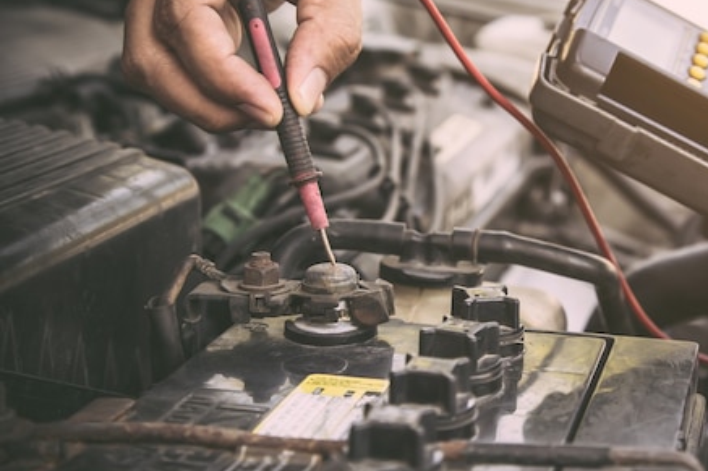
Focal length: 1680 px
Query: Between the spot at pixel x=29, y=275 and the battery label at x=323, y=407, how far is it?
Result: Approximately 15.4 cm
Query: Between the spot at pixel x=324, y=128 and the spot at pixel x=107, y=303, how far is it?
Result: Approximately 28.3 cm
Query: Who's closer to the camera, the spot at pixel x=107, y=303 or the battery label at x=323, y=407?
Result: The battery label at x=323, y=407
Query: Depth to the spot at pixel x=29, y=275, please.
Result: Approximately 72.9 cm
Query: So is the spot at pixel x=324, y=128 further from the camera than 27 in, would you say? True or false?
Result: True
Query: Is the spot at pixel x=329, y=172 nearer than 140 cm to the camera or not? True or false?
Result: True
